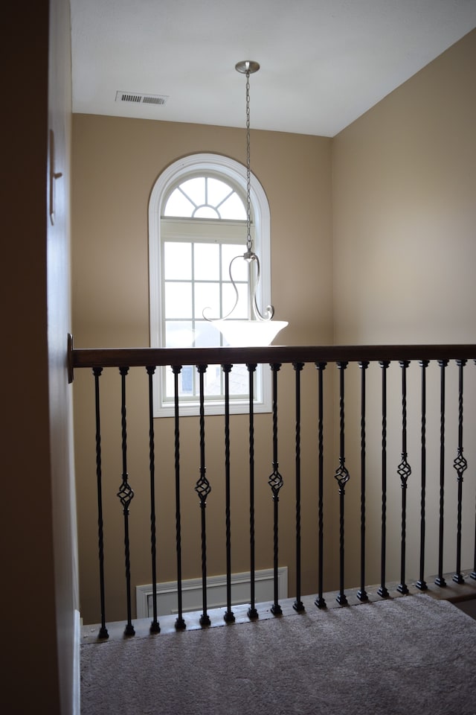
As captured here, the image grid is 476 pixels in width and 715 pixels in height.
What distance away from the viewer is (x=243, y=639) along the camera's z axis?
165 cm

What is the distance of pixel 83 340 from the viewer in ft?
13.2

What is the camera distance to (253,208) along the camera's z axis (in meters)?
4.49

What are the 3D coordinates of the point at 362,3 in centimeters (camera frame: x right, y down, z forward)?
(62, -175, 268)

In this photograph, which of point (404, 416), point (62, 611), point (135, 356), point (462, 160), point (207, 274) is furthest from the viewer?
point (207, 274)

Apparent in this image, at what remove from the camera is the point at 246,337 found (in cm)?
310

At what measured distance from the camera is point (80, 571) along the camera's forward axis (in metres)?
3.98

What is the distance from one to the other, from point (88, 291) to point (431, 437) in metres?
2.62

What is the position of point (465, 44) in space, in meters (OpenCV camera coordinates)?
(1.25, -1.72, 2.97)

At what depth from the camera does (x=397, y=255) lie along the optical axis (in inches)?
144

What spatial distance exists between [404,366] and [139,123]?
123 inches

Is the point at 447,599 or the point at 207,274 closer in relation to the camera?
the point at 447,599

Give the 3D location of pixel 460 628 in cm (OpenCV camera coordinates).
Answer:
(70, 85, 170)

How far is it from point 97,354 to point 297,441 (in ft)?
2.52

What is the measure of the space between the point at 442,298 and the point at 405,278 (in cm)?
43

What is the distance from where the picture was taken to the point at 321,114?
4062 mm

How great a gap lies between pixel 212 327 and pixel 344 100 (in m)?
1.95

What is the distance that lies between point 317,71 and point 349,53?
259 mm

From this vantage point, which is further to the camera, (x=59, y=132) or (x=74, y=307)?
(x=74, y=307)

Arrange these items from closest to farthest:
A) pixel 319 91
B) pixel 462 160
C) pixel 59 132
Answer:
pixel 59 132 < pixel 462 160 < pixel 319 91

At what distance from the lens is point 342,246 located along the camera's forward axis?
4445mm

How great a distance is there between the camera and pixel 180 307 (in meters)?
4.41

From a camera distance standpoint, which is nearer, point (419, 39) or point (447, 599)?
point (447, 599)
